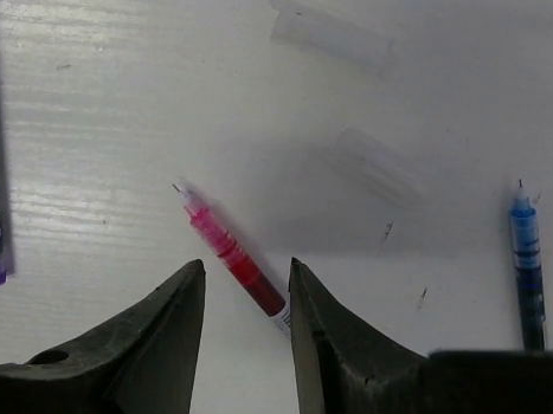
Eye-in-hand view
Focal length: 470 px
<question>To get the dark blue pen at (x=525, y=230) sliding toward the red pen at (x=206, y=224), which side of it do I hit, right or left, camera view?</question>
<answer>right</answer>
<question>Split the photo with one vertical cut so the red pen at (x=206, y=224) and the dark blue pen at (x=525, y=230) land in different parts: is the dark blue pen at (x=525, y=230) in the right or left part?</question>
<answer>right</answer>
